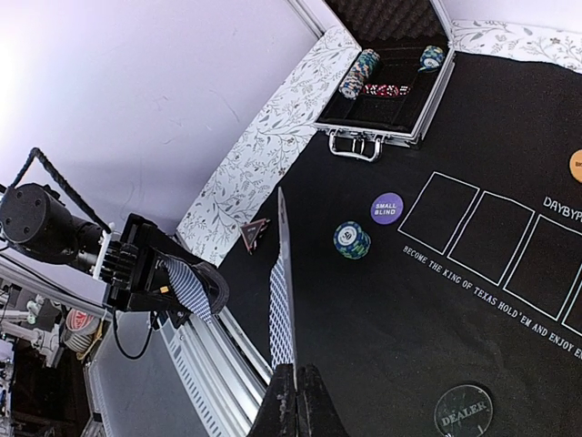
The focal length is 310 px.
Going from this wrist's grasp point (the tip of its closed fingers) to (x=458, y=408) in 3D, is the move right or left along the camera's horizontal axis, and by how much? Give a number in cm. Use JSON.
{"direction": "right", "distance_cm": 16.3}

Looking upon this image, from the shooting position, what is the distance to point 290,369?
0.09 metres

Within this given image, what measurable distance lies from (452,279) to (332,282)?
0.521ft

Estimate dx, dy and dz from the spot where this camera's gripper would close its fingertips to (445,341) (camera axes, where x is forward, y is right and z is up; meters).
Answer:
(0.187, 0.159, -0.079)

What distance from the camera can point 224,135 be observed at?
31.35 inches

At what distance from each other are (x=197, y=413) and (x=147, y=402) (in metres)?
0.18

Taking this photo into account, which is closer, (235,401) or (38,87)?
(235,401)

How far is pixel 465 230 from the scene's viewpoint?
0.32 meters

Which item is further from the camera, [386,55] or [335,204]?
[386,55]

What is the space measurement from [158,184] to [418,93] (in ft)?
2.08

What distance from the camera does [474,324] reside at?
270 millimetres

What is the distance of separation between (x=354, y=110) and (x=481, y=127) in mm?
228

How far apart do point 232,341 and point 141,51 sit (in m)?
0.65

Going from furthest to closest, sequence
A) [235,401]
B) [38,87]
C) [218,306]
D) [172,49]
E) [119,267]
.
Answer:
[172,49] > [38,87] > [235,401] > [218,306] > [119,267]

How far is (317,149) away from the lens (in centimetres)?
54.7

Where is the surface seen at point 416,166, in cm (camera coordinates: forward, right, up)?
(40.4, 17.1, 7.0)

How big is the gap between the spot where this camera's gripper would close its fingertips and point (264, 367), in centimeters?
35.5

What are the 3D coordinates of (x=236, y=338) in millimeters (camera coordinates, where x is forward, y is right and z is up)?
(462, -88, -192)

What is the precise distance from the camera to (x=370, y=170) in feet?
1.48

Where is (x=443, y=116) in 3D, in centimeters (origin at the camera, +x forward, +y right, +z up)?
(40.7, 22.4, 14.8)

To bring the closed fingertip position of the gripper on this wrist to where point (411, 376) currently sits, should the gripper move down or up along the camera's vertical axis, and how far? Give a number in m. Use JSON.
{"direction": "down", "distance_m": 0.118}

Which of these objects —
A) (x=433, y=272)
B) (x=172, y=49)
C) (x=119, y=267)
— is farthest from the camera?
(x=172, y=49)

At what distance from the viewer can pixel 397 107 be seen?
1.520ft

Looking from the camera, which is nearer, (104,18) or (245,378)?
(245,378)

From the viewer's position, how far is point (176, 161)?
75.0 cm

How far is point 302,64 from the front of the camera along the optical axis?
74.7 cm

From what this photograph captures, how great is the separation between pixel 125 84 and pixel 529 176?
779 millimetres
